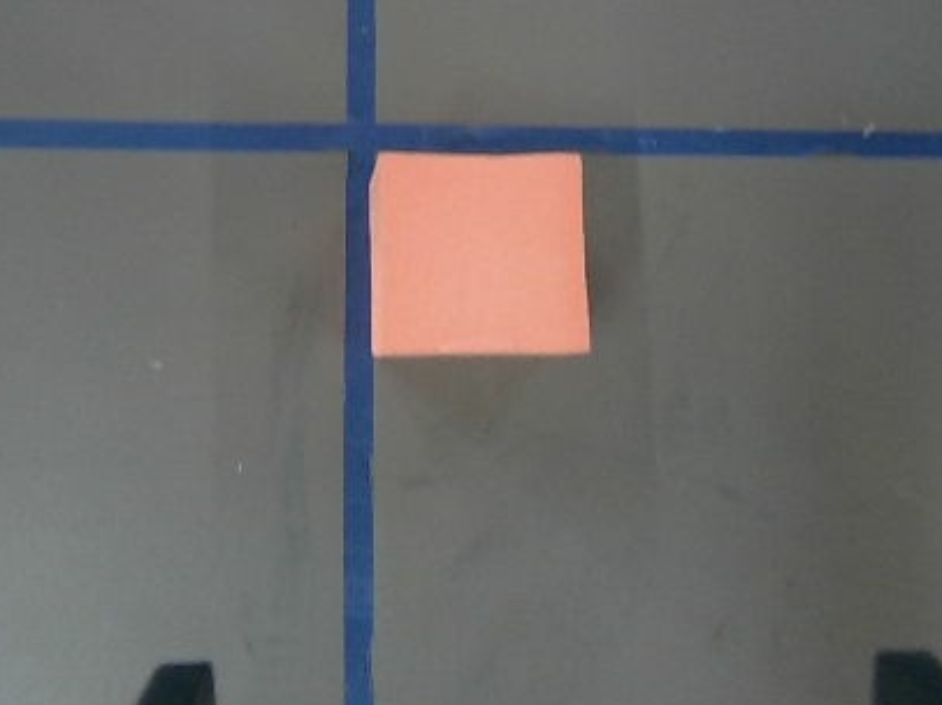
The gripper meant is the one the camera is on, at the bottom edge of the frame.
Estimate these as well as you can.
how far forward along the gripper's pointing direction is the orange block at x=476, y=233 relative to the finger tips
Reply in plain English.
17.3 cm or so.
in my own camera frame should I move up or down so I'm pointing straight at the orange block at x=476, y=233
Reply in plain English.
Up in the wrist-cam view.
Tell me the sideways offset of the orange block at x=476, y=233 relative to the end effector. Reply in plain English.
Maybe 0.8 cm to the left.
